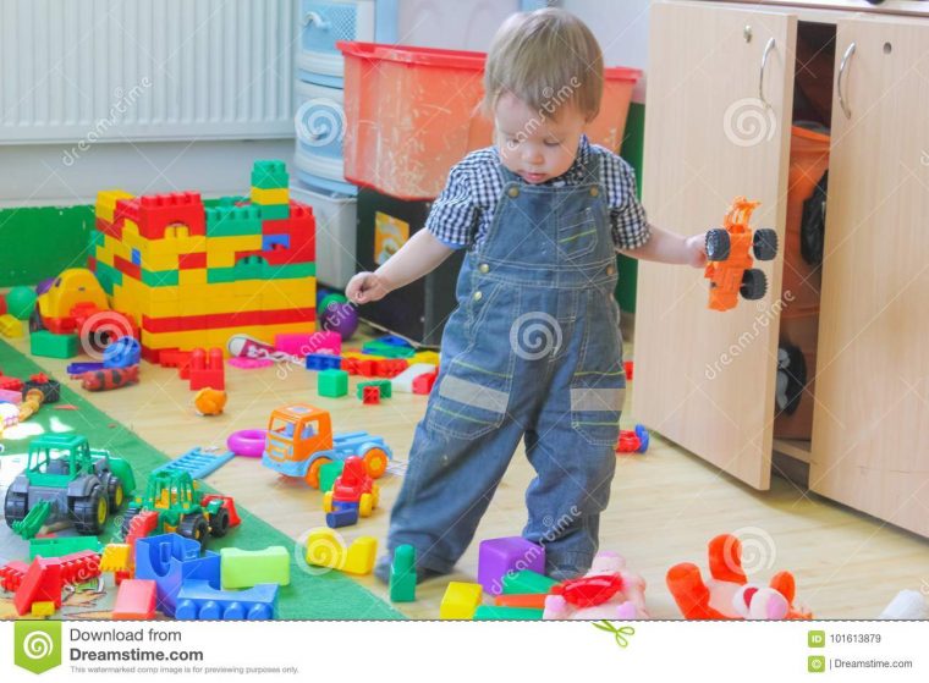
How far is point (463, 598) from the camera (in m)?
1.535
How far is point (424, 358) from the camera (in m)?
2.605
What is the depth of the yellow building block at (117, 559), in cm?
159.4
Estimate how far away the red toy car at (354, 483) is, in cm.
185.1
